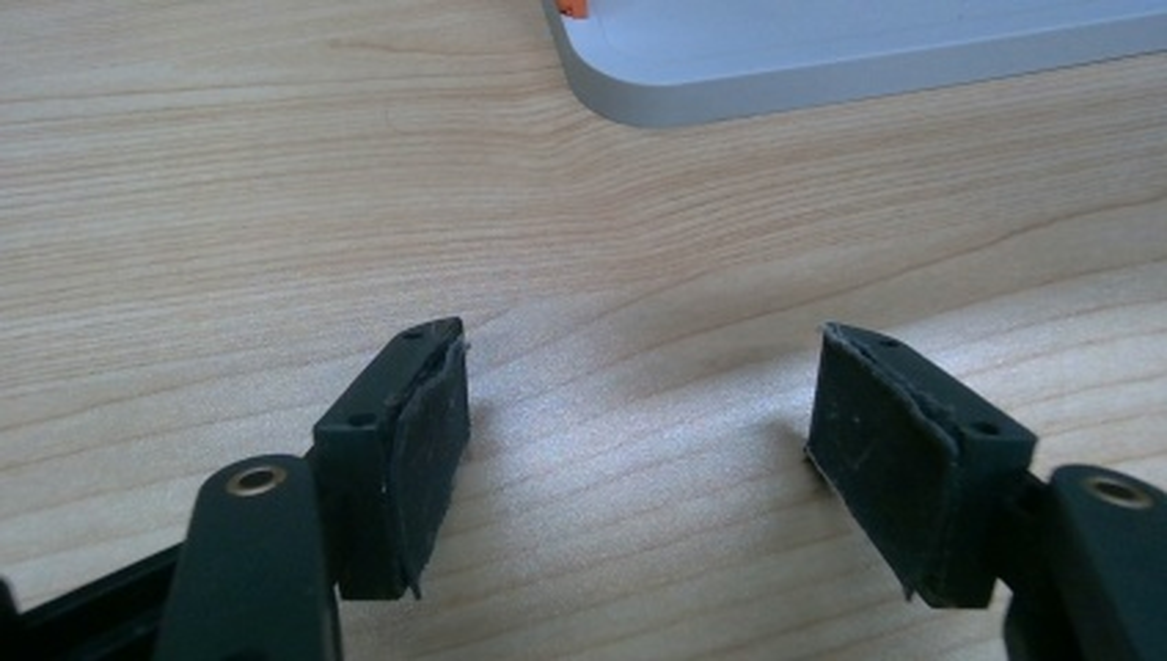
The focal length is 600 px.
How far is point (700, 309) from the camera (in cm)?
12.1
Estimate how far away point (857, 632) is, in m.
0.092
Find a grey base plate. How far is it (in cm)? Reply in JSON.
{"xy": [675, 61], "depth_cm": 14.5}
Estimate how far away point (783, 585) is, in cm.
9.5
